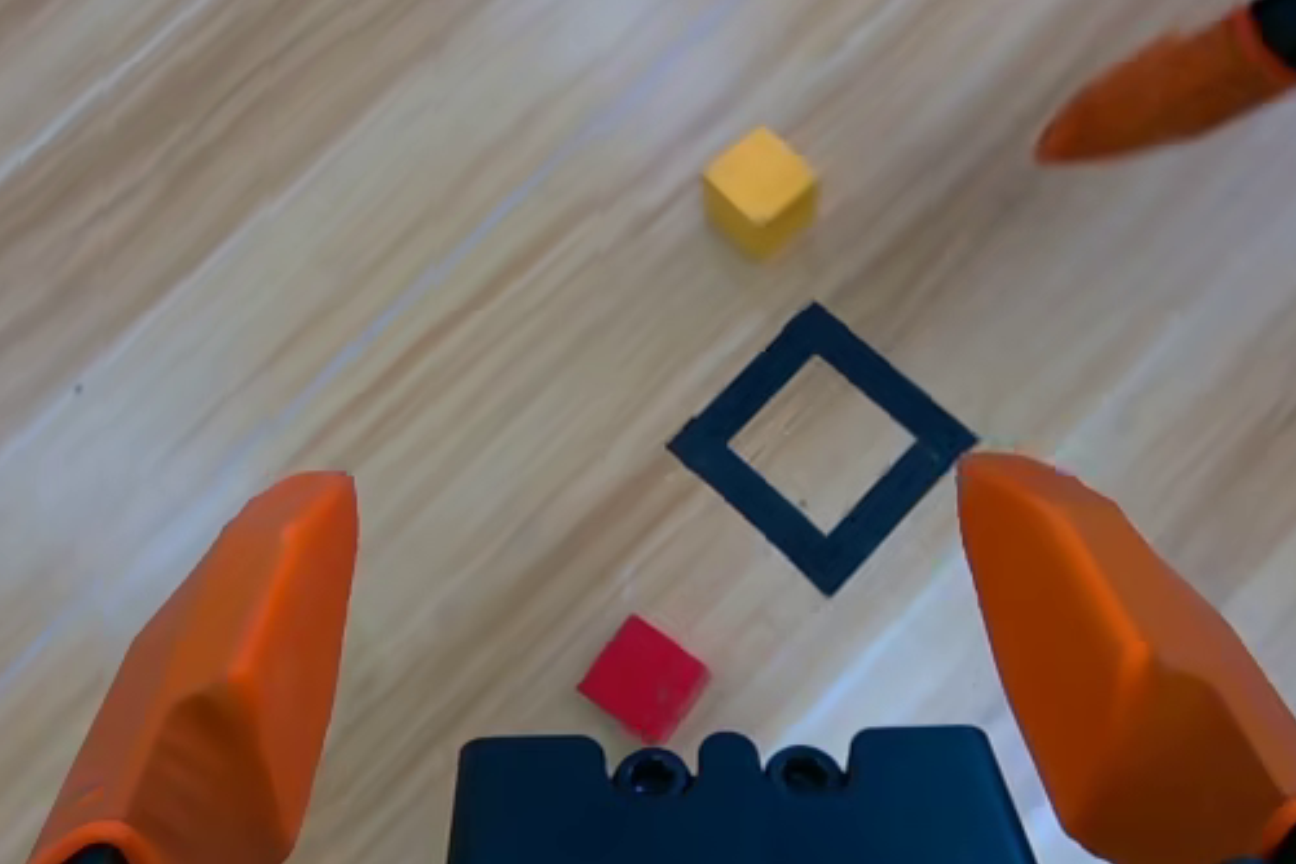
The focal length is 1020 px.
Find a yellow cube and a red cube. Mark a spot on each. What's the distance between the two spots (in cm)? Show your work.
Yellow cube: pixel (759, 187), depth: about 47.4 cm
Red cube: pixel (642, 679), depth: about 41.5 cm
Offset in the image plane: about 22.2 cm
Depth offset = 47.4 - 41.5 = 5.9 cm
Straight-line distance = sqrt(offset in the image plane^2 + depth offset^2) = sqrt(22.2^2 + 5.9^2) = 23.0 cm
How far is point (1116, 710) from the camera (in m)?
0.098
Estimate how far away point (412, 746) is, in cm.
46.1
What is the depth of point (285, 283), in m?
0.542
